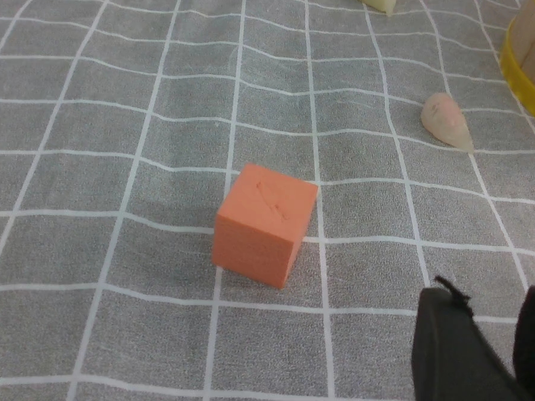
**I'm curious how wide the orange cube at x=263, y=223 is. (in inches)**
1.4

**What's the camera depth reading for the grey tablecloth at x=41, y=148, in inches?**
10.8

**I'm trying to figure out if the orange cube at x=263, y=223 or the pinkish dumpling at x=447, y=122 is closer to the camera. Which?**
orange cube

